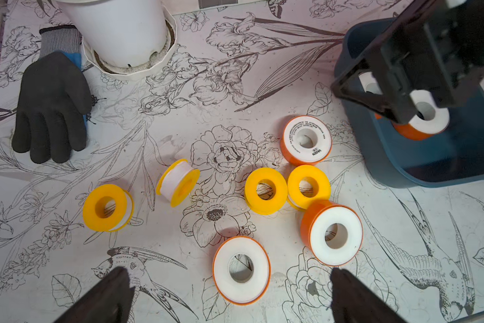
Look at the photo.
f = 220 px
Q: Which side of the flat-lying sealing tape roll at (x=108, y=193) do I nudge, right or left, so it ends up farther from the middle of the image?
A) left B) right
A: B) right
Q: If the flat-lying sealing tape roll at (x=108, y=193) rolls and bumps the printed roll at (x=306, y=141), does the printed roll at (x=306, y=141) get pushed left or right as the camera sees it?
A) left B) right
A: B) right
